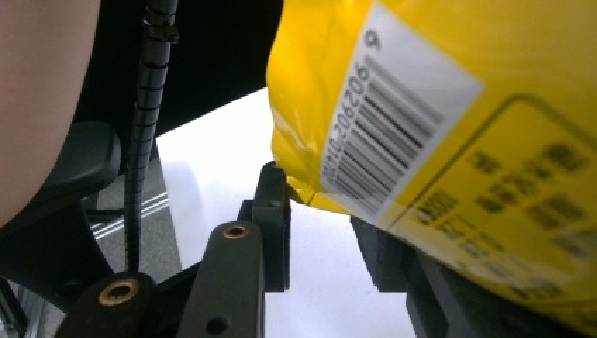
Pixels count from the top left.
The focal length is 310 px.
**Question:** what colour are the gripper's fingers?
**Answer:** black

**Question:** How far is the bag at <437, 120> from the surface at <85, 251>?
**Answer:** 0.346 metres

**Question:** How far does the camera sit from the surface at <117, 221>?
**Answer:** 1.176 metres

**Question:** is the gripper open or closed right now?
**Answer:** it's open

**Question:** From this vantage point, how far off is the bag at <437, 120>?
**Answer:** 0.043 metres

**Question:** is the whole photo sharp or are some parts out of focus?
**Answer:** some parts are out of focus, especially the printed text on the right, which is blurry.

